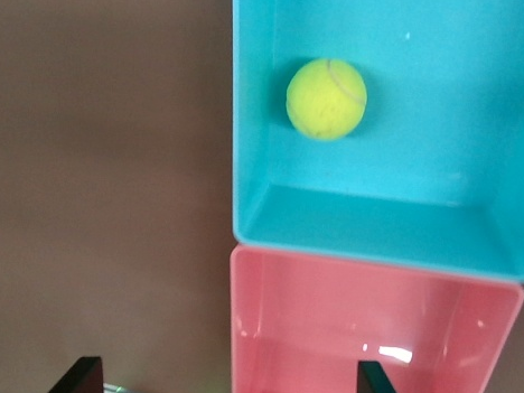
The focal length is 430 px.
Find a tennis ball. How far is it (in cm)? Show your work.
Location: (327, 97)
Opposite edges: (326, 58), (326, 140)
Size in the image = 140 - 58 = 82 px
True size ~ 6.3 cm
Depth = focal length * true size / size in the image = 430 * 6.3 / 82 = 33.0 cm
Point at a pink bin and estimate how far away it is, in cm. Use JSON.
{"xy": [250, 390], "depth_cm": 54.0}
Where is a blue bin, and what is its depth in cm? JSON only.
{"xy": [250, 111], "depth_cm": 33.4}
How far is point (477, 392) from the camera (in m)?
0.39
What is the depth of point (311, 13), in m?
0.35
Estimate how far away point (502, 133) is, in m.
0.36
